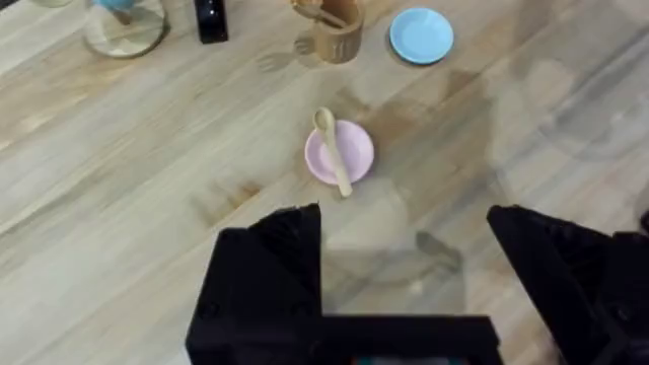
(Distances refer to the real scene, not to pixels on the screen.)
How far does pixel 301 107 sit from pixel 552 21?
0.348 m

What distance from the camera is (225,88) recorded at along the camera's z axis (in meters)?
0.455

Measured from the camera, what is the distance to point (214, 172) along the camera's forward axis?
42.8 centimetres

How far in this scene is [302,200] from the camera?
1.383 feet

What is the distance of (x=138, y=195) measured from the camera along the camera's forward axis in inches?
16.57

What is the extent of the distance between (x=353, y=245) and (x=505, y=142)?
0.222 metres

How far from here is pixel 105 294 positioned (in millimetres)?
394

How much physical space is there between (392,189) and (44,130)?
0.418 metres

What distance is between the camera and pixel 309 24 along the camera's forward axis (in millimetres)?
480

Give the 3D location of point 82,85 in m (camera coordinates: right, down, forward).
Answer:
(-0.293, -0.124, 0.453)

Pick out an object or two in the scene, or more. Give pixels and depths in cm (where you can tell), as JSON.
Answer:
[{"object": "wooden spoon", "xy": [335, 161], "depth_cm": 41.5}, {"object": "wooden fork", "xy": [315, 12]}, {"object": "pink plate", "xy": [357, 152], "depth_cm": 43.2}, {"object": "light blue plate", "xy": [423, 37], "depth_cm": 47.1}, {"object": "tan wooden container", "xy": [337, 38], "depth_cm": 41.9}]

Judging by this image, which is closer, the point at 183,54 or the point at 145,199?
the point at 145,199

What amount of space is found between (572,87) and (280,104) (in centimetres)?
36.3

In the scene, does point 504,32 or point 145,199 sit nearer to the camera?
point 145,199

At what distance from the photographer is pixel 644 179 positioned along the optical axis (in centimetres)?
43.1

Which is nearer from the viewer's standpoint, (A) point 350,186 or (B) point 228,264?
(B) point 228,264

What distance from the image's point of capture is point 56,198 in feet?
1.374

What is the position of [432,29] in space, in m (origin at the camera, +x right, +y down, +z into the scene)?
(0.142, -0.200, 0.472)
